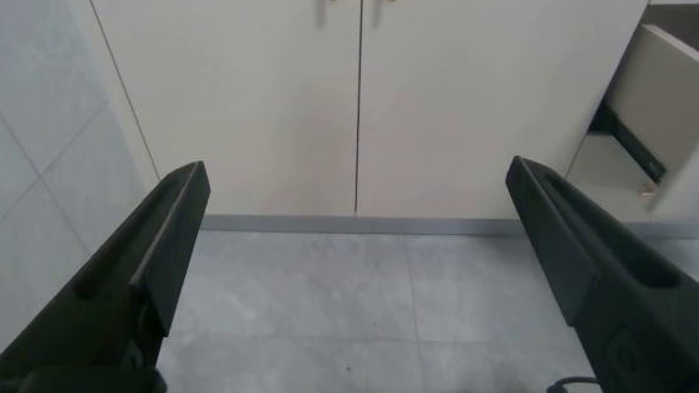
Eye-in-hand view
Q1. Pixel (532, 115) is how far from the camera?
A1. 28.5 inches

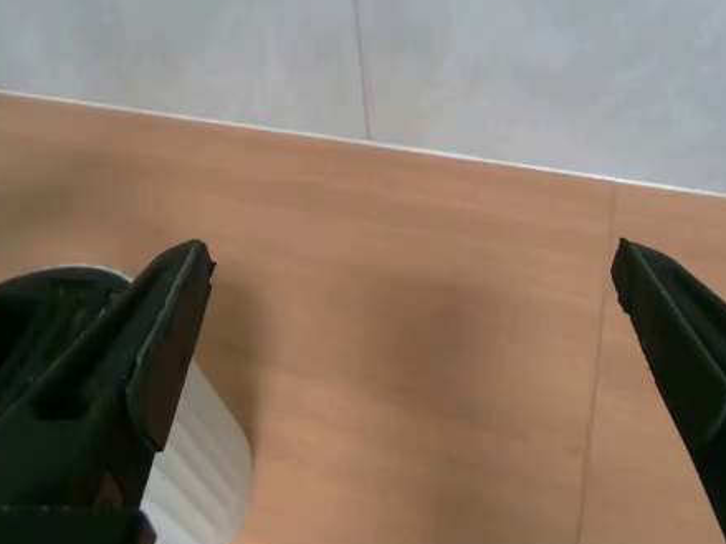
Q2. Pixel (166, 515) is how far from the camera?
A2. 12.5 inches

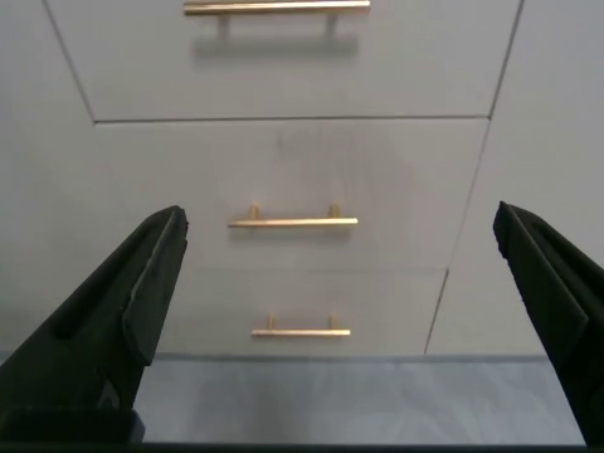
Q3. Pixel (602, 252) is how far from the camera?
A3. 22.7 inches

